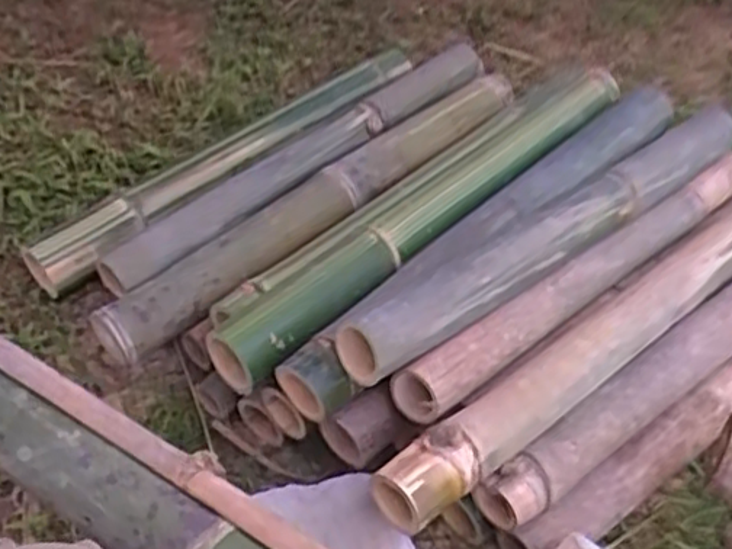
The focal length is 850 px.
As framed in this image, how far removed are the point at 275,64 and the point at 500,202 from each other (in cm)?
53.9

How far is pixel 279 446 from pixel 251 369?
12.7 centimetres

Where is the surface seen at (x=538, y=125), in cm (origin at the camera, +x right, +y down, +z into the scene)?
(19.7, -17.0, 97.0)

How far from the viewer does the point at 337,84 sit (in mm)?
1142

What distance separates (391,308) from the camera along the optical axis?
681 mm

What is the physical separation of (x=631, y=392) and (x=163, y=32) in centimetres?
90.5

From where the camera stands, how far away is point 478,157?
95.3 centimetres

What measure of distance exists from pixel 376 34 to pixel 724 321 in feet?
2.52

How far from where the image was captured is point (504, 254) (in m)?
0.76

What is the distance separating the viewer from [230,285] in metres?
0.86

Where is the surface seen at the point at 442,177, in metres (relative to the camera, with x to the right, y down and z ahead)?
(0.084, -0.107, 0.939)

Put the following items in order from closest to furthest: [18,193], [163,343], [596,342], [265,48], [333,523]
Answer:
[333,523]
[596,342]
[163,343]
[18,193]
[265,48]

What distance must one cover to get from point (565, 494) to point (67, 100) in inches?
32.99

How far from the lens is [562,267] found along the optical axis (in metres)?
0.82

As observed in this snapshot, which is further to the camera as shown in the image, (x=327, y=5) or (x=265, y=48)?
(x=327, y=5)

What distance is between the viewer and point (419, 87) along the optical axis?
1.10m

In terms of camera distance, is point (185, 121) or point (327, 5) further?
point (327, 5)

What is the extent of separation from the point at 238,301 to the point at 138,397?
16.9 centimetres

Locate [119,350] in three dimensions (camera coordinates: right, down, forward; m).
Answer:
(-0.242, 0.075, 0.828)

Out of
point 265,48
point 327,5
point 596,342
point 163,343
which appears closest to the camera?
point 596,342

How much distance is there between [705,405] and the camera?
0.82 metres

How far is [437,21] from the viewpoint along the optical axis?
1.45m
